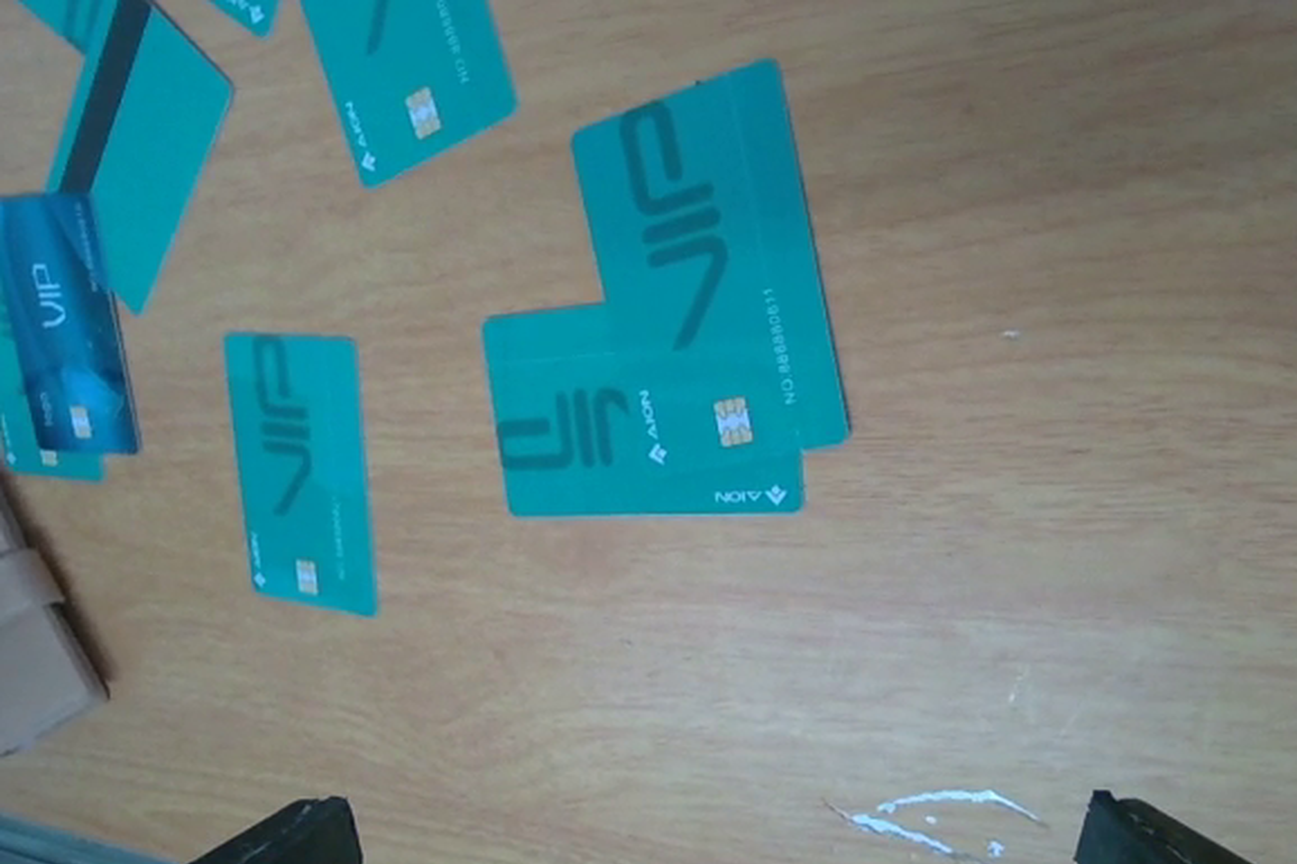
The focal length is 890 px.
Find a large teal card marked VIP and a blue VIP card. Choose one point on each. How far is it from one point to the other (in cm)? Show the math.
Large teal card marked VIP: pixel (297, 405), depth: about 26.6 cm
Blue VIP card: pixel (61, 319), depth: about 29.8 cm
Offset in the image plane: about 10.2 cm
Depth offset = 29.8 - 26.6 = 3.2 cm
Total distance = sqrt(offset in the image plane^2 + depth offset^2) = sqrt(10.2^2 + 3.2^2) = 10.7 cm
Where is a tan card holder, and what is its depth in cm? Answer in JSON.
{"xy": [52, 685], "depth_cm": 33.6}
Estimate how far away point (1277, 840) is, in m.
0.19
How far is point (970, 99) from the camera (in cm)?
17.6
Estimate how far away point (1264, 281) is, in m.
0.16
